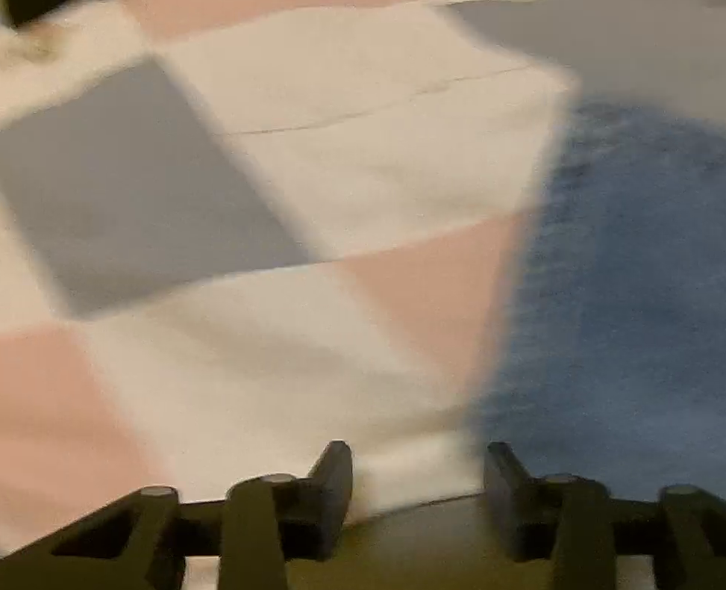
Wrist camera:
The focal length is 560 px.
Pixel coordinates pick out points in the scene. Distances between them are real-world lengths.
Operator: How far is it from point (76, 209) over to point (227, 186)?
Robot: Approximately 3.9 in.
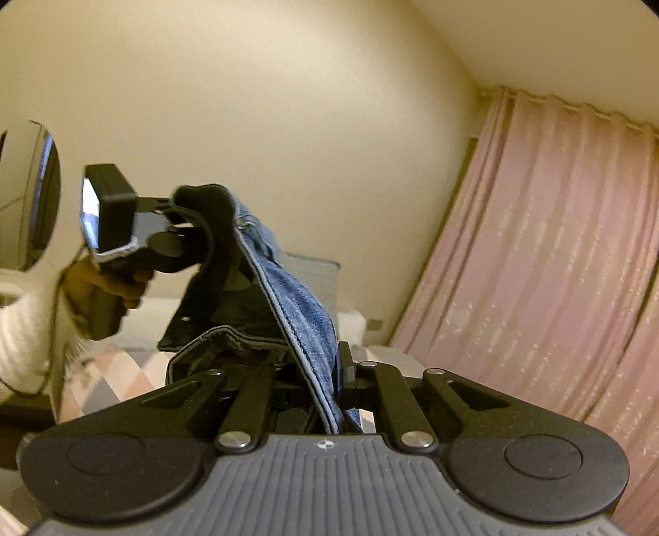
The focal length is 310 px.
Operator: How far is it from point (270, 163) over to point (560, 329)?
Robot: Approximately 68.9 in.
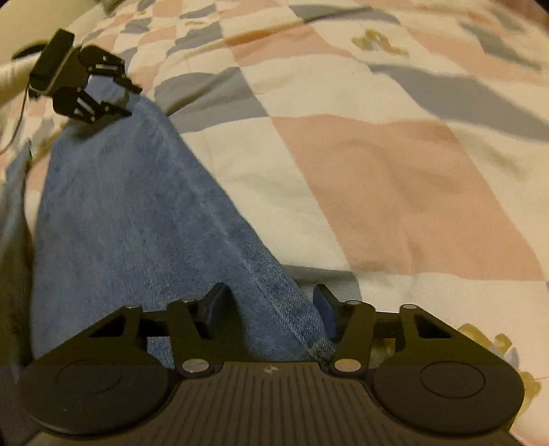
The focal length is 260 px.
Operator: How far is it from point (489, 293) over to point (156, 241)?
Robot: Approximately 8.2 in.
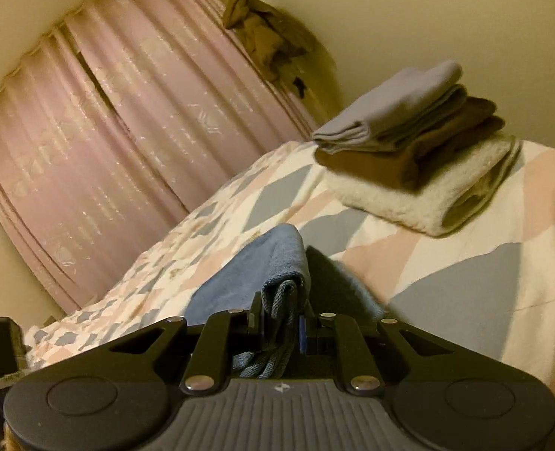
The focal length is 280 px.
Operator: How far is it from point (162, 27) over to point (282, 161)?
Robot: Approximately 72.3 in.
